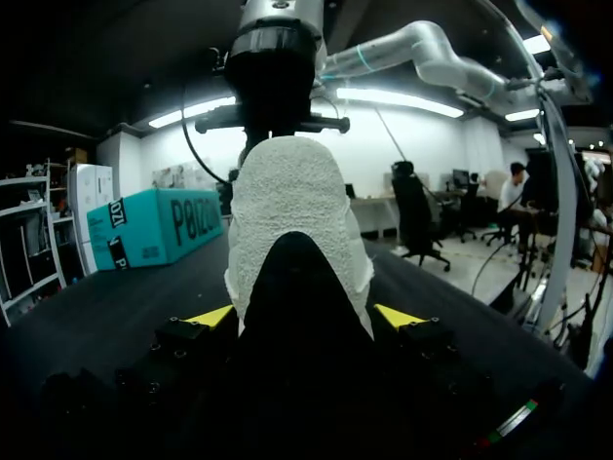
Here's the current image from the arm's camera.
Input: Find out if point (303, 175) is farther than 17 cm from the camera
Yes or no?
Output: No
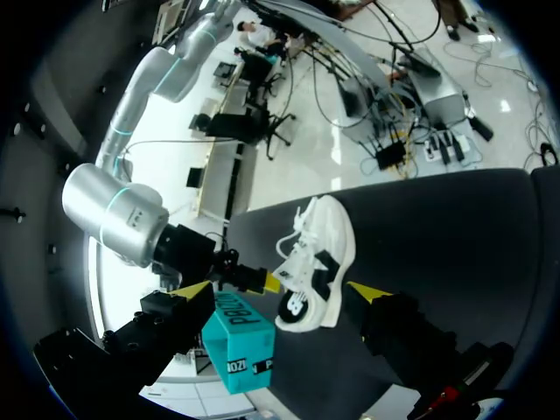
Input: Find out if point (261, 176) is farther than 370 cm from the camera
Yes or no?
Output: No
